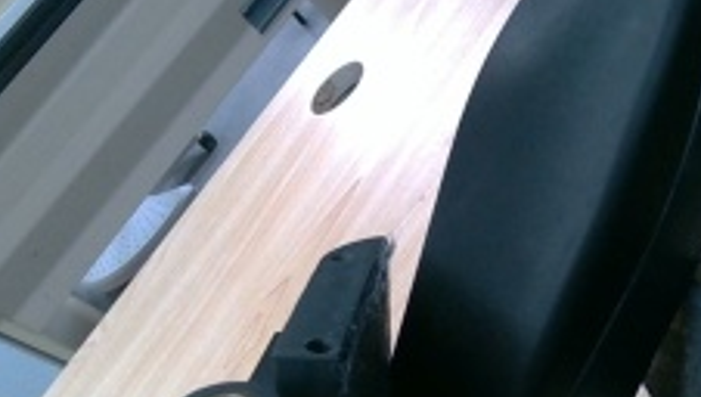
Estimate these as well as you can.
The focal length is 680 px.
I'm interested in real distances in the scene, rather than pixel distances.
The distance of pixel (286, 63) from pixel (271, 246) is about 194.1 cm.
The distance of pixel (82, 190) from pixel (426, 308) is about 148.7 cm.
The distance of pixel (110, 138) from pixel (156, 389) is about 115.7 cm.
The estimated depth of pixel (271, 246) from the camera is 43.3 cm.
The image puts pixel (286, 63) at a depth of 231.1 cm.
